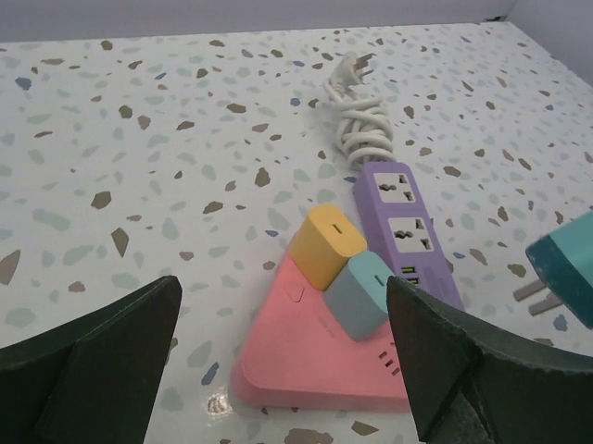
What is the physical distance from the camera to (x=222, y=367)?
245 mm

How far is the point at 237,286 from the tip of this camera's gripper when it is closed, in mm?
140

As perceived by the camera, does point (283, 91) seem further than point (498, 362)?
Yes

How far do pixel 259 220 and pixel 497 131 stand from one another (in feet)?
1.16

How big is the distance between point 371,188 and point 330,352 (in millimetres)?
155

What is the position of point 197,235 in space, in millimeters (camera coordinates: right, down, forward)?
(-86, 9, 298)

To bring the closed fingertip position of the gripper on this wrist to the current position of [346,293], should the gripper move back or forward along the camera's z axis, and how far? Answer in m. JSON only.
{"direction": "forward", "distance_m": 0.076}

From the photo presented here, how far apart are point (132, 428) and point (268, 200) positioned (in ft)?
0.80

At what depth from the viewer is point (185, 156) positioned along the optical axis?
1.125ft

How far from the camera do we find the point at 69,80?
0.37 meters

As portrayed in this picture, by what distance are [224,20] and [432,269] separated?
0.43 meters

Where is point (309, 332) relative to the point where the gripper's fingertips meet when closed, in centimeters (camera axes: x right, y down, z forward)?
(1.3, 4.3, 7.9)

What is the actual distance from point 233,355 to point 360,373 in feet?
0.29

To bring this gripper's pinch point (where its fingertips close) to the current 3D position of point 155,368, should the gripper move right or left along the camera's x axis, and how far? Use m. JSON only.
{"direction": "left", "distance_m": 0.042}

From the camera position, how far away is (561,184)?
43.5cm

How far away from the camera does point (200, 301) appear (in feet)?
0.88

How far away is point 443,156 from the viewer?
42.0 centimetres

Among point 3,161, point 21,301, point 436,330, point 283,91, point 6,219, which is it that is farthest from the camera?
point 283,91

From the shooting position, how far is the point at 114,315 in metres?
0.10

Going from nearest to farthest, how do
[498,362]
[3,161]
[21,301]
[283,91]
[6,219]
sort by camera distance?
[498,362] → [21,301] → [6,219] → [3,161] → [283,91]

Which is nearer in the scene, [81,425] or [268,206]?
[81,425]

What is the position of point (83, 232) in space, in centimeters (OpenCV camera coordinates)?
(-17.0, 0.6, 27.9)

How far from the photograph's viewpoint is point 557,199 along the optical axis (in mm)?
418

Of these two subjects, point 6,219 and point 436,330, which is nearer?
point 436,330

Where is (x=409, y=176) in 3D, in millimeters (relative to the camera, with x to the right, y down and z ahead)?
(100, -46, 337)

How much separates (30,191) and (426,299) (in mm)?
319

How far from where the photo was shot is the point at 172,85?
397 millimetres
